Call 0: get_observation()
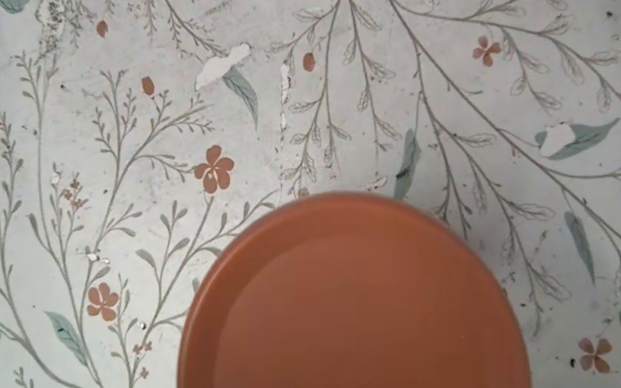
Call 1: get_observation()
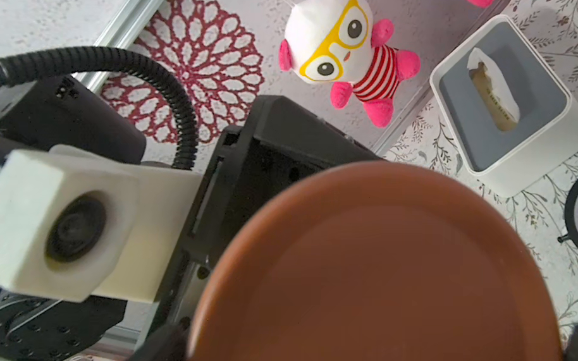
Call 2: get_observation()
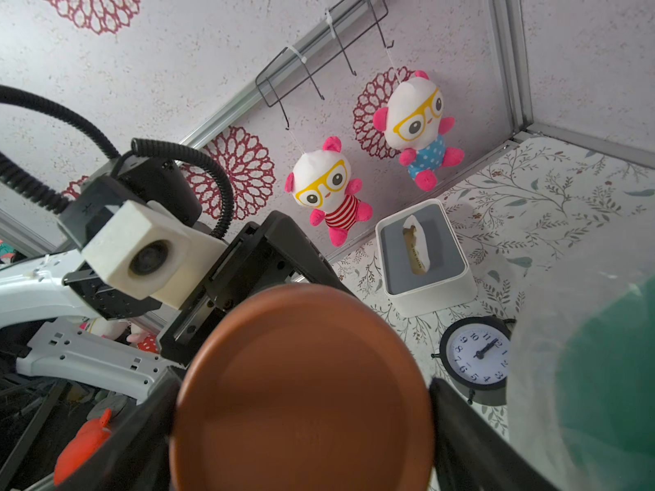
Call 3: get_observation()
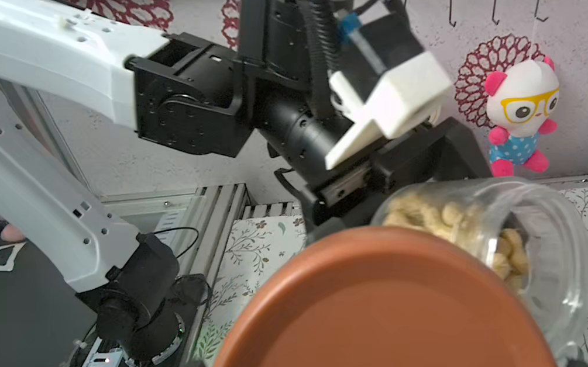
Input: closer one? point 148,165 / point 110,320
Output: Point 110,320
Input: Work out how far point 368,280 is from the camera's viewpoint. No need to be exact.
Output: ~8 centimetres
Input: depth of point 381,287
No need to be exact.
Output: ~8 centimetres
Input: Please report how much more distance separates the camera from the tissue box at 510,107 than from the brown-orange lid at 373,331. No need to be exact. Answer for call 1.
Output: ~32 centimetres
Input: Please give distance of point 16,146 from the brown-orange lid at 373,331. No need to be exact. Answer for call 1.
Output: ~11 centimetres
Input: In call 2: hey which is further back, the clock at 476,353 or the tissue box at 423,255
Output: The tissue box
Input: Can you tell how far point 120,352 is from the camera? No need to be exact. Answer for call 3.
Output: ~58 centimetres
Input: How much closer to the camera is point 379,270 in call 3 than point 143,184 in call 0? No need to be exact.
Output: 16 centimetres
